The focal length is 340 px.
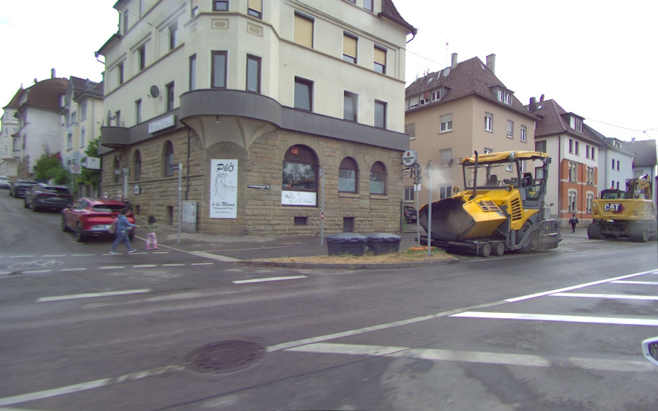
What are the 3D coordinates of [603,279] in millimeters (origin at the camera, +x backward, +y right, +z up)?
(-7384, 5945, -1514)

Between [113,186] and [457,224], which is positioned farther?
[113,186]

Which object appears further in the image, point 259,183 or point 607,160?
point 607,160

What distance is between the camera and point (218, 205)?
15217mm

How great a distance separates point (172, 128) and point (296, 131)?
645cm

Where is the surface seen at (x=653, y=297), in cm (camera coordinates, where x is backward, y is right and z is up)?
(-602, 574, -153)

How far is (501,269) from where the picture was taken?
8.59 m

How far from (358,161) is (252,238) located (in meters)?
7.99

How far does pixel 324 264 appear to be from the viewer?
864 cm

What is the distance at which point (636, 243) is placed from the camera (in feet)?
55.8

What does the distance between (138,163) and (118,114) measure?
4998 mm

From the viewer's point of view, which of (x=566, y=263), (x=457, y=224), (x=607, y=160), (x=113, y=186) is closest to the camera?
(x=566, y=263)

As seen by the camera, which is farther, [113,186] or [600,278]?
[113,186]

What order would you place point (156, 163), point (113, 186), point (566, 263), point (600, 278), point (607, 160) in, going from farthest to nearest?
point (607, 160), point (113, 186), point (156, 163), point (566, 263), point (600, 278)

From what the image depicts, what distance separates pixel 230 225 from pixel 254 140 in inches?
152

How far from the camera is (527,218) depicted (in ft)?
44.0

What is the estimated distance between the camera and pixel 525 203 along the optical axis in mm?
13091

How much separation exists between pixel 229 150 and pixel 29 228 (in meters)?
8.13

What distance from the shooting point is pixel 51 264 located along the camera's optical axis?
8035 mm

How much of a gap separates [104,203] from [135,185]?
908 cm

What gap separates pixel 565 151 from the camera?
3656 cm

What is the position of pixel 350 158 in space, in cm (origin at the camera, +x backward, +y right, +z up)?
(-1897, 105, 271)

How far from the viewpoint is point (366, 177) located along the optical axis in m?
19.6
